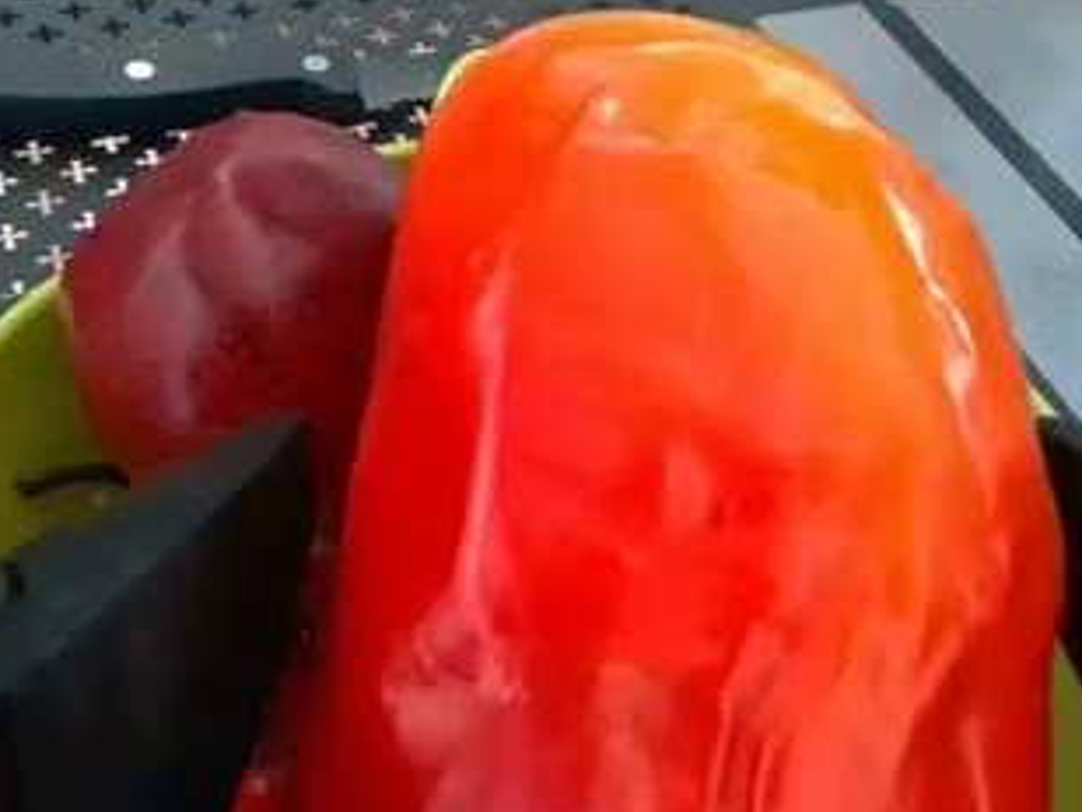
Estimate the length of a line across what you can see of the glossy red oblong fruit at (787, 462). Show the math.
True span ≈ 5.1 cm
Opposite edges: (358, 462), (1045, 462)
Apparent span = 1045 - 358 = 687 px
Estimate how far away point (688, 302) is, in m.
0.079
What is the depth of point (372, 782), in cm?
7.7
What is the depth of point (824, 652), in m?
0.070
